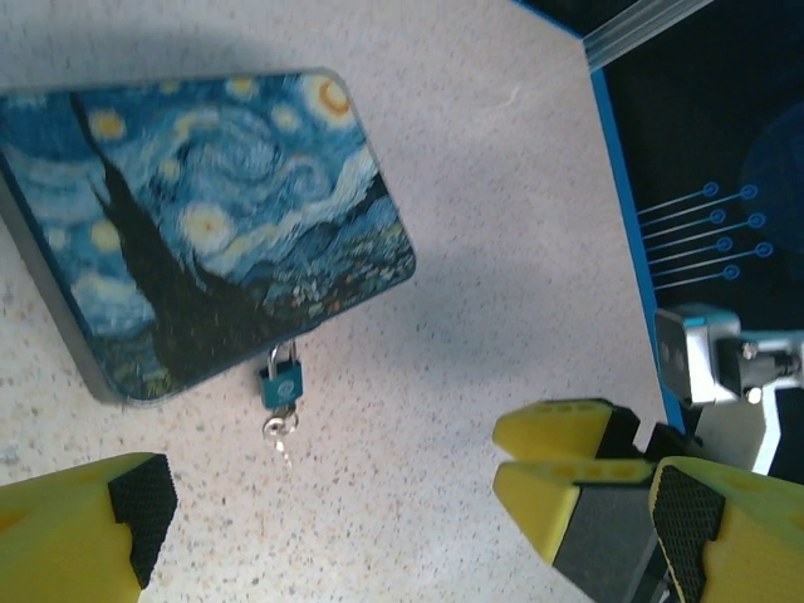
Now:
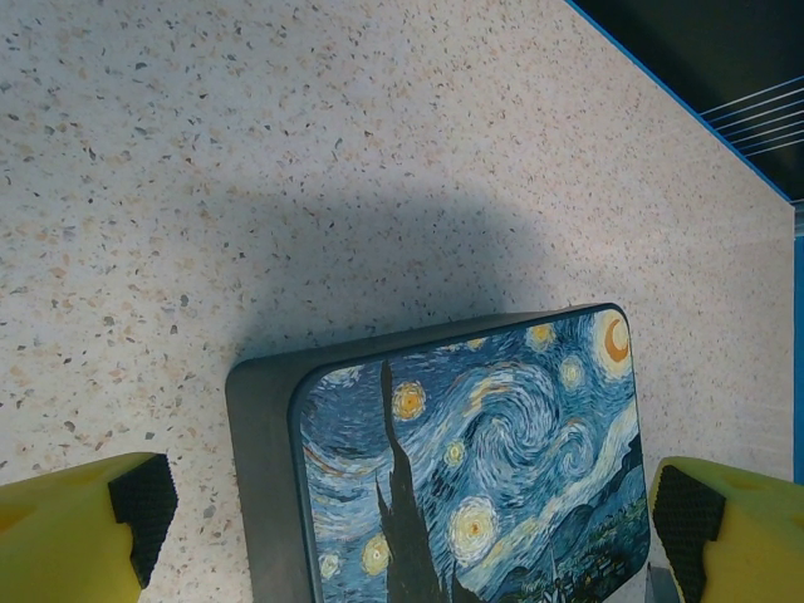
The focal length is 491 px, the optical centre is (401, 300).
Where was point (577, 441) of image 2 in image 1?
[307, 171]
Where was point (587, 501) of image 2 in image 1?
[331, 219]
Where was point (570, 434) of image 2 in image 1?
[298, 165]
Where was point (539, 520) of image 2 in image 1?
[279, 227]
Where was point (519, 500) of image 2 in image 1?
[252, 210]
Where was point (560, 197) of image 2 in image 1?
[314, 36]
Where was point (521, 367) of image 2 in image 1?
[226, 110]
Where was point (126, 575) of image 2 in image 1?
on the gripper
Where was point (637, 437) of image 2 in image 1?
[378, 175]
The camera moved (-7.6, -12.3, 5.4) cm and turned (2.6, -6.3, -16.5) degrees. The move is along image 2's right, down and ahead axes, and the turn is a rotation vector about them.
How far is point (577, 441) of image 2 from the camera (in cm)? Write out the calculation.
In image 1: (307, 171)
Lens distortion: small
Without the rotation = (307, 171) rotated by (-2.6, 6.3, 16.5) degrees = (398, 182)
Shift in y = 182 - 441 = -259 px
Pixels from centre = 182 - 300 = -118 px
Depth = (focal length * move down - pixels from centre * move ahead) / shift = (491 * (-12.3) - (-118) * 5.4) / (-259) = (-6039.3 - (-637.2)) / (-259) = -5402.1 / (-259) = 20.9 cm
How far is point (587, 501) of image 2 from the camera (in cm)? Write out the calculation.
In image 1: (331, 219)
Lens distortion: small
Without the rotation = (331, 219) rotated by (-2.6, 6.3, 16.5) degrees = (407, 233)
Shift in y = 233 - 501 = -268 px
Pixels from centre = 233 - 300 = -67 px
Depth = (focal length * move down - pixels from centre * move ahead) / shift = (491 * (-12.3) - (-67) * 5.4) / (-268) = (-6039.3 - (-361.8)) / (-268) = -5677.5 / (-268) = 21.2 cm
